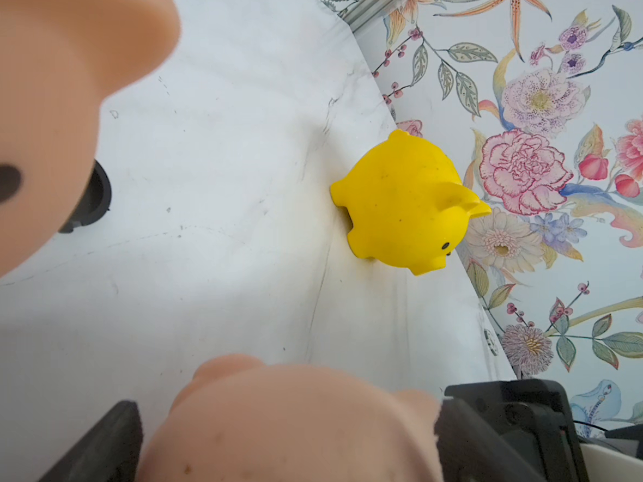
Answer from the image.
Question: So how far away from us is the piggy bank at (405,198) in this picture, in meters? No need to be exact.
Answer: 0.30 meters.

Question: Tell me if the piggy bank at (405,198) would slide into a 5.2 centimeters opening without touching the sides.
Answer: No.

